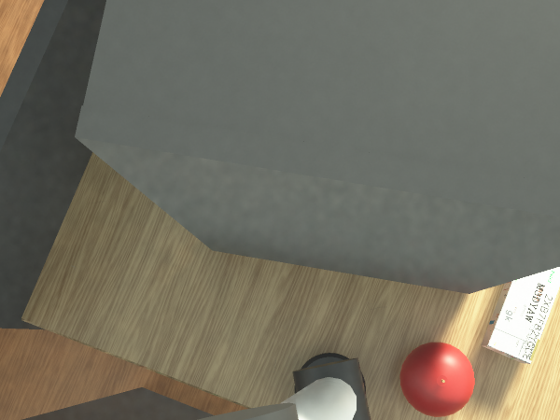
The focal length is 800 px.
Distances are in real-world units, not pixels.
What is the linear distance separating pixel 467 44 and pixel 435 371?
0.467 meters

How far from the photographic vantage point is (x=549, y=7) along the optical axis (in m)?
0.389

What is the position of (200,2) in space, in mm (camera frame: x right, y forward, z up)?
(-39, 398, 103)

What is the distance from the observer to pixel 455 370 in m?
0.785

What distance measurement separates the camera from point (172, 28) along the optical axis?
1.301ft

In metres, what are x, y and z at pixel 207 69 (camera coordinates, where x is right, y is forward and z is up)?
(-0.035, 0.392, 0.068)

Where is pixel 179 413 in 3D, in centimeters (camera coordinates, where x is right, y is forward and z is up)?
(-20.1, 162.1, -40.8)

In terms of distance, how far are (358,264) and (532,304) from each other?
20.3 centimetres

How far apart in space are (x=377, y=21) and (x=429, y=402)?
49.4cm

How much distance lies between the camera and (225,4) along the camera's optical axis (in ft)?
1.303

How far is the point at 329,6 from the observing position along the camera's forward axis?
39.4 cm

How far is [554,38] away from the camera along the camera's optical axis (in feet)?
1.267

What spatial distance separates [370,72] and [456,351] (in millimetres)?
484

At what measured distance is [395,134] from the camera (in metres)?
0.383

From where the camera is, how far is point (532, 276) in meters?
0.825

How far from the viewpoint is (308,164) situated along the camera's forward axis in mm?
382

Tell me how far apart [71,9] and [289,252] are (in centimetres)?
29.6
